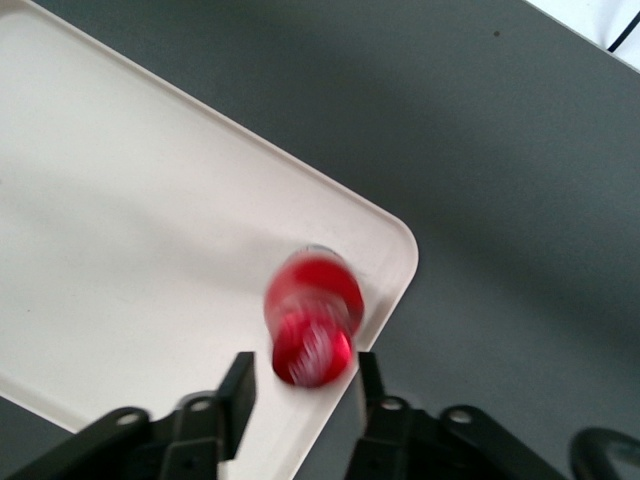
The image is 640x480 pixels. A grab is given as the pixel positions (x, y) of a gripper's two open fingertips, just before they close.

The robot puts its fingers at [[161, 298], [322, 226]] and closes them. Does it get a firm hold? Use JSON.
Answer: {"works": false, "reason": "misses"}

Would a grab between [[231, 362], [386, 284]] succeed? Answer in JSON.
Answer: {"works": true}

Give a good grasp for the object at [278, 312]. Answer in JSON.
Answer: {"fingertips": [[243, 324], [369, 303]]}

